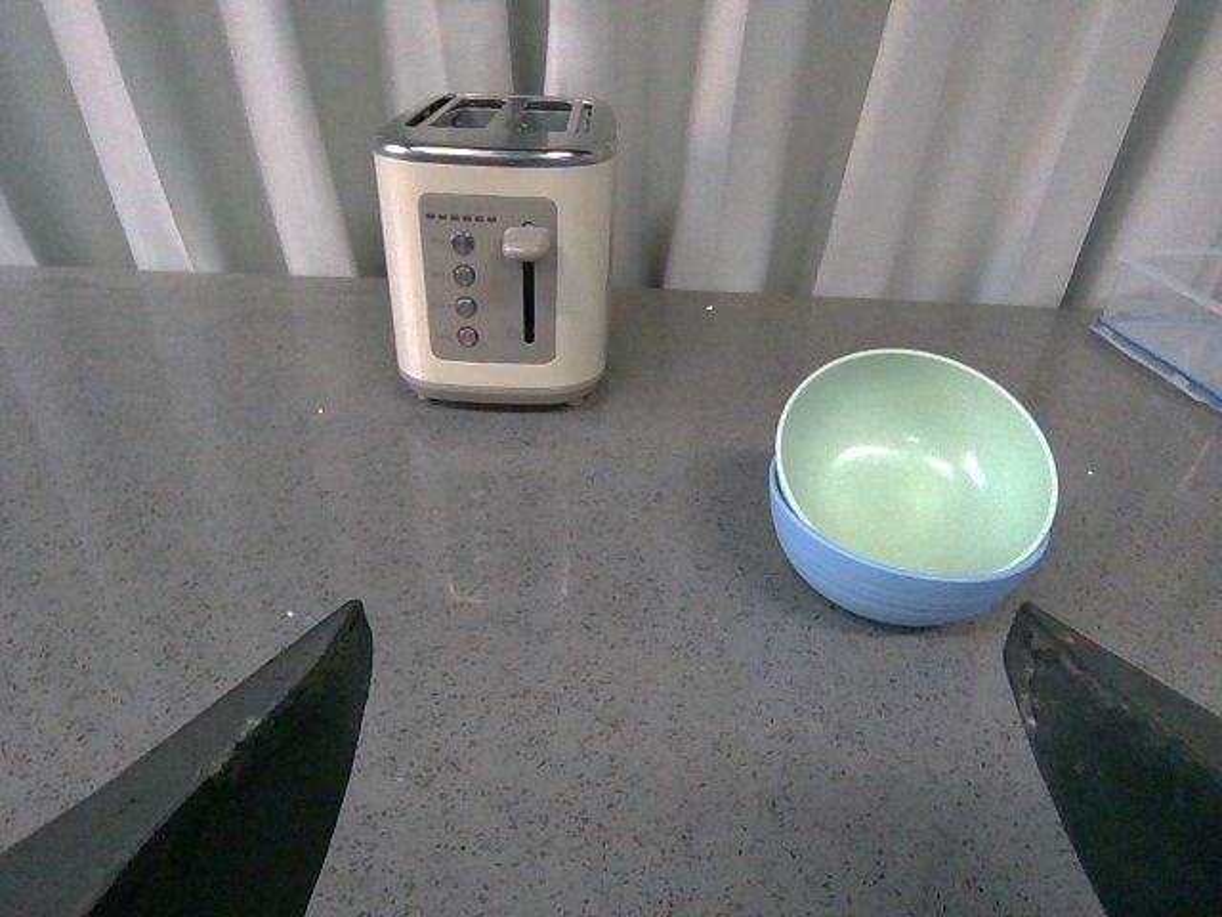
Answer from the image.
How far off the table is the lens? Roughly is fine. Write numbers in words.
two hundred fifty-nine millimetres

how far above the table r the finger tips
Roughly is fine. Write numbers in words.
one hundred eighty-seven millimetres

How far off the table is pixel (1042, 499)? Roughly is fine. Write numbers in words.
sixty-six millimetres

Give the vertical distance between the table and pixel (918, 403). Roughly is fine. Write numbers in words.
seventy-five millimetres

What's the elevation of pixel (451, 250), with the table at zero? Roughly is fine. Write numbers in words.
one hundred twenty-one millimetres

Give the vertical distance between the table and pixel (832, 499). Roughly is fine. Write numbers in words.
twenty-eight millimetres

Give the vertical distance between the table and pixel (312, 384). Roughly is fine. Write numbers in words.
zero millimetres

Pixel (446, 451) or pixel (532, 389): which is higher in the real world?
pixel (532, 389)

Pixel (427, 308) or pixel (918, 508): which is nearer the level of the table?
pixel (918, 508)

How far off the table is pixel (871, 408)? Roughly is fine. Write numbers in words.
seventy millimetres

